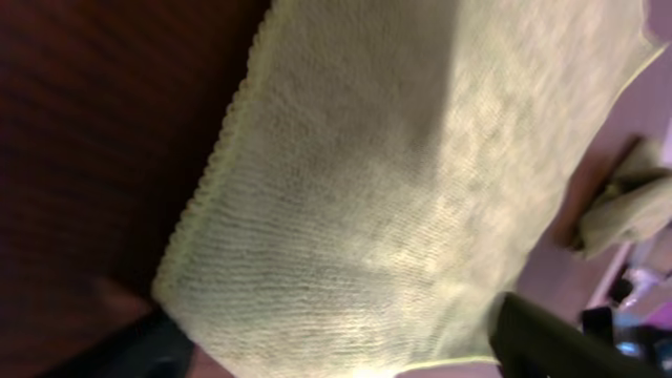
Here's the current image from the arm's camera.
distance from camera to the spot at pixel x=515, y=343 (millimetres): 76
lens-to-spot at pixel x=70, y=190 distance (millimetres): 68
the spot at pixel x=423, y=42 vs the spot at pixel x=421, y=227 farther: spot at pixel x=421, y=227
depth to the spot at pixel x=436, y=98 (millimetres): 131
more distant: the spot at pixel x=18, y=139 or the spot at pixel x=491, y=47: spot at pixel x=491, y=47
straight-line distance the spot at pixel x=423, y=42 to the spot at pixel x=436, y=98 (millimetres): 23
est. distance the spot at pixel x=70, y=190 to the spot at pixel x=491, y=47 (millimetres): 153
